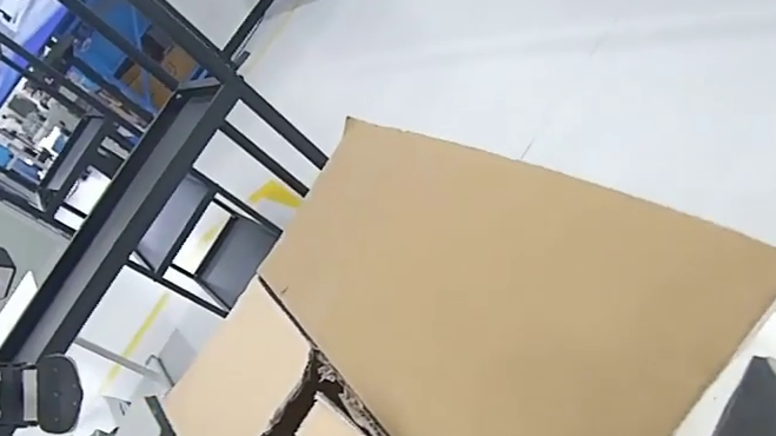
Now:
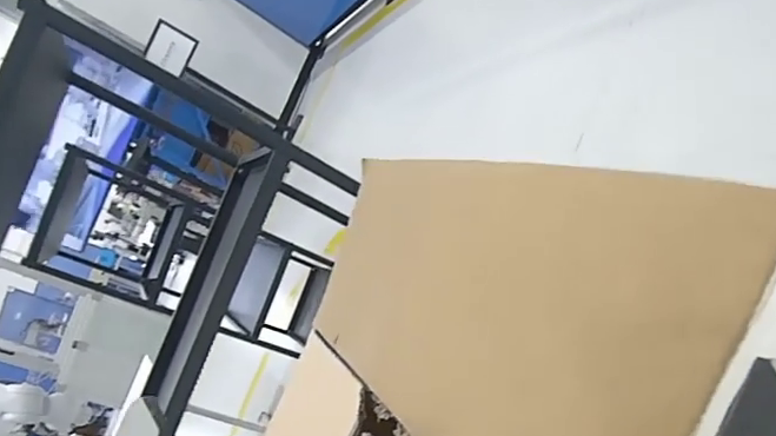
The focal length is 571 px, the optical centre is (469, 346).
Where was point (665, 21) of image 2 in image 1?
[630, 52]
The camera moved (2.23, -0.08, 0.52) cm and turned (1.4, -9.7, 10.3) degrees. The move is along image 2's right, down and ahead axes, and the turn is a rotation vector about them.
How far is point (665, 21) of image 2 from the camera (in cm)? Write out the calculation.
Same point in image 1: (630, 52)
Lens distortion: too large to triangulate
Estimated depth ≈ 137.6 cm
